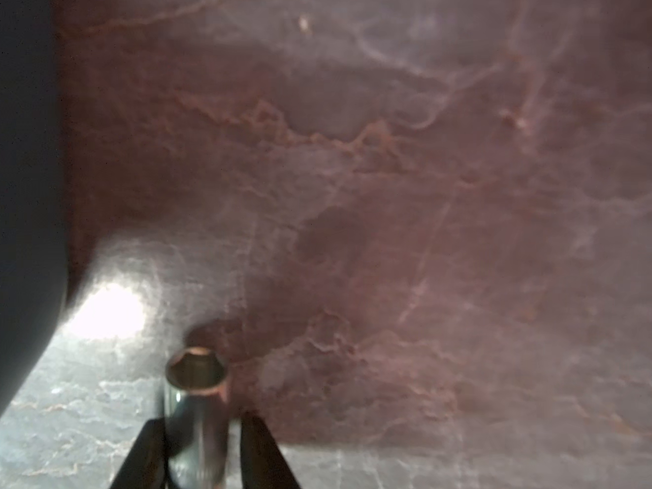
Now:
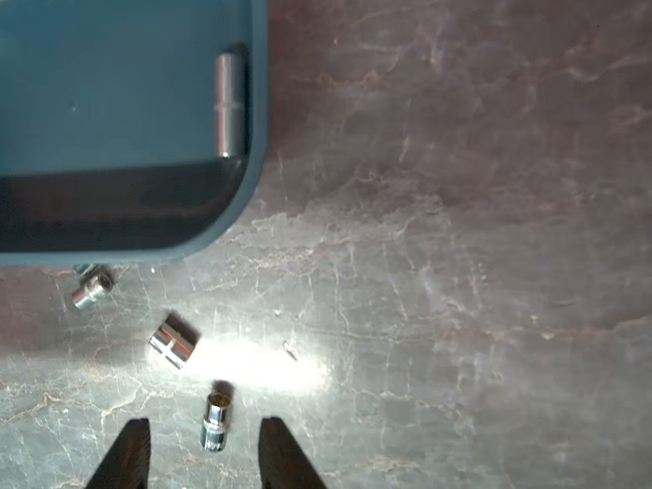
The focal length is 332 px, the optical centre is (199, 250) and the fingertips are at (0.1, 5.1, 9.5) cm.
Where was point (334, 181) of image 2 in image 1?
[264, 339]
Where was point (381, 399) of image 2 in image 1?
out of view
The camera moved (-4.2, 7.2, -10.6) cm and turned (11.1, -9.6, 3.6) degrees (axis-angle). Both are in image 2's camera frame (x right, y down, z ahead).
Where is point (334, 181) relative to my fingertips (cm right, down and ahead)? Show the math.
Same point in image 1: (264, 339)
Lens distortion: small
Without the rotation = (264, 339) rotated by (-11.1, 9.6, -3.6) degrees = (341, 413)
Parallax in y = 413 - 181 = 232 px
Pixels from centre = 413 - 250 = 163 px
Depth = (focal length × move down - pixels from centre × move ahead) / parallax = (332 × 7.2 - 163 × (-10.6)) / 232 = (2390.4 - (-1727.8)) / 232 = 4118.2 / 232 = 17.8 cm
Right of the camera ≈ 7.3 cm
Down from the camera ≈ -3.5 cm
From the fingertips = (right, down, depth) - fingertips = (7.3, -3.5, 17.8) - (0.1, 5.1, 9.5) = (7.2, -8.6, 8.3) cm
Between the fingers? no
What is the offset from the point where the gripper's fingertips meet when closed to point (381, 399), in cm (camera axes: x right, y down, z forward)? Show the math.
Same point in image 1: out of view, so can't triangulate
Estimated depth ≈ 19.4 cm
Right of the camera ≈ 10.7 cm
Down from the camera ≈ 8.1 cm
From the fingertips = (right, down, depth) - fingertips = (10.7, 8.1, 19.4) - (0.1, 5.1, 9.5) = (10.6, 3.0, 9.9) cm
Between the fingers? no
